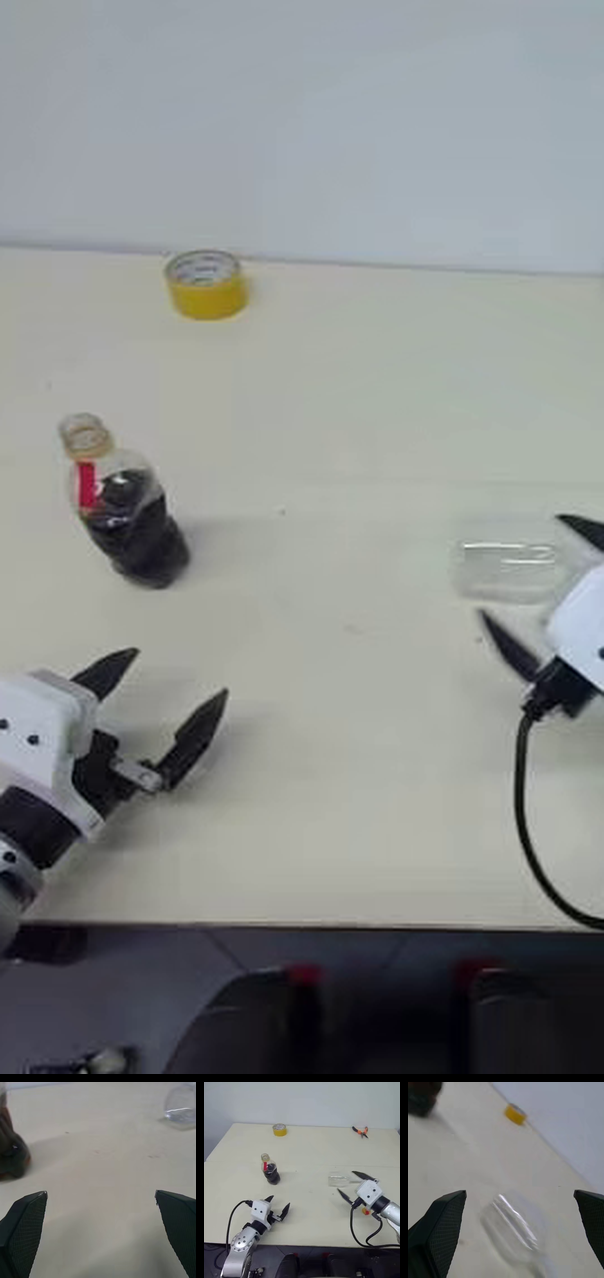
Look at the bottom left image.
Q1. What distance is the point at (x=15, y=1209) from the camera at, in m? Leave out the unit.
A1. 0.068

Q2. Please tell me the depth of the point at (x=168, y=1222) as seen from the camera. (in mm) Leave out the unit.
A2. 89

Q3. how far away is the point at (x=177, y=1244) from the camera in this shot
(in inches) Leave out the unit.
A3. 3.1

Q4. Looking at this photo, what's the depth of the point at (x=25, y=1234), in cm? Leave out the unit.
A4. 6.7

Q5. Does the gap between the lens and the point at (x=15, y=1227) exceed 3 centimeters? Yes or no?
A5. yes

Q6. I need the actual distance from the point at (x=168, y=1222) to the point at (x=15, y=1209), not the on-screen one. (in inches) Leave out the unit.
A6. 3.1

